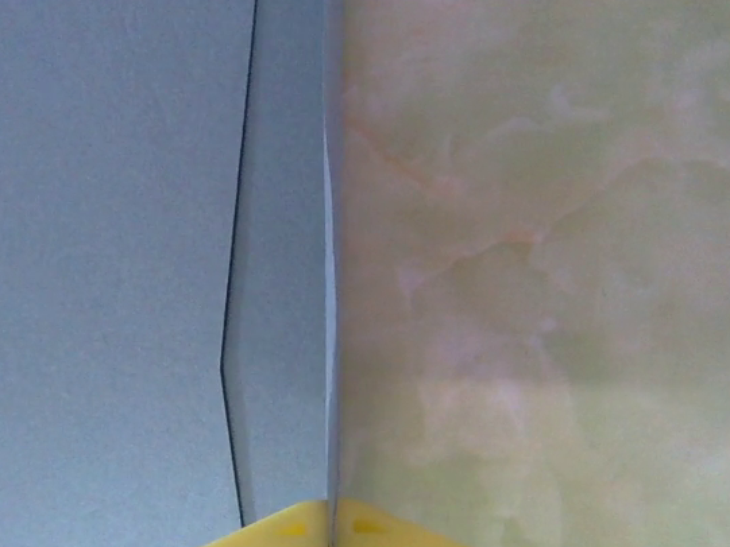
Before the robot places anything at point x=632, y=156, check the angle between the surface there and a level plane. 0 degrees
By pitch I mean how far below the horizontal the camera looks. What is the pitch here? 85 degrees
